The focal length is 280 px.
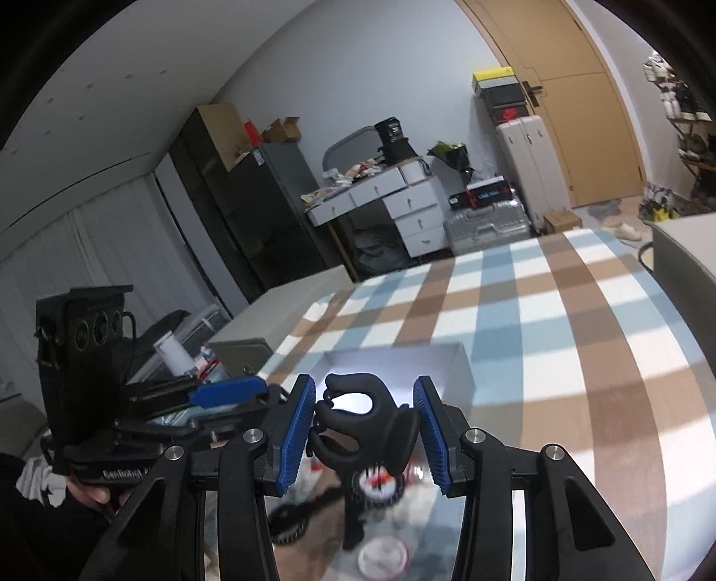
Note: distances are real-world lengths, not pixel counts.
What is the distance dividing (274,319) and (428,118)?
1878mm

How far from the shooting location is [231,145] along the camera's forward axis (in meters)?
2.05

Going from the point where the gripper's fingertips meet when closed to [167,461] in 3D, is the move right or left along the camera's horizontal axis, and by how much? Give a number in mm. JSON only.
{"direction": "left", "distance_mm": 60}

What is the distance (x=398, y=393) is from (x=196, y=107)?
3.00 metres

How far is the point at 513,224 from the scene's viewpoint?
1251 millimetres

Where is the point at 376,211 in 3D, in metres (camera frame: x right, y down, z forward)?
(0.085, -0.830, 2.199)

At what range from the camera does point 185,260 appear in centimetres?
281.8

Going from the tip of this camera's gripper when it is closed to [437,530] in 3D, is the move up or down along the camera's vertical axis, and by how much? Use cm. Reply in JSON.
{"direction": "down", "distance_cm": 12.7}

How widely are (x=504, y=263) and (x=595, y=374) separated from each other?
12.46 inches

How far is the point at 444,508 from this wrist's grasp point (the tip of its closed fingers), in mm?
136

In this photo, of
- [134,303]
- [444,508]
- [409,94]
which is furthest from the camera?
[134,303]

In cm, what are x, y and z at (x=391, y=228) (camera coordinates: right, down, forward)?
(19.8, -64.5, 208.5)

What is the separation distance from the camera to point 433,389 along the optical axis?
0.10 m

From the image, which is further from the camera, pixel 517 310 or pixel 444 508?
pixel 517 310

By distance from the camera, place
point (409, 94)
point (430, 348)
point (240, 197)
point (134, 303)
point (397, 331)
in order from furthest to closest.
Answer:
1. point (134, 303)
2. point (240, 197)
3. point (409, 94)
4. point (397, 331)
5. point (430, 348)

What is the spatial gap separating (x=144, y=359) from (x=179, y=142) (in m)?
2.28

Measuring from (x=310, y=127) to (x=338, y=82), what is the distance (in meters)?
0.49

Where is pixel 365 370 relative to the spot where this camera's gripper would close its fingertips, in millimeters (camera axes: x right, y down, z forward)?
(-1, 35, 198)

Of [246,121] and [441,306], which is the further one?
[246,121]

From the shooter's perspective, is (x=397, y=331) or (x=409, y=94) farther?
(x=409, y=94)

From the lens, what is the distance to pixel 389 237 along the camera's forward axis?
6.788 feet

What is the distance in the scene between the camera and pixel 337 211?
1.89 meters

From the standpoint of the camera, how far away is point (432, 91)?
1507 millimetres

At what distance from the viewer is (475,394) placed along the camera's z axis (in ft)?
0.84

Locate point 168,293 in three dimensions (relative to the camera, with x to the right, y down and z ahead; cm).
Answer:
(-241.2, -21.2, 273.6)

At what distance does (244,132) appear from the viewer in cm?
217.1

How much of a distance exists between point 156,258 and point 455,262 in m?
3.48
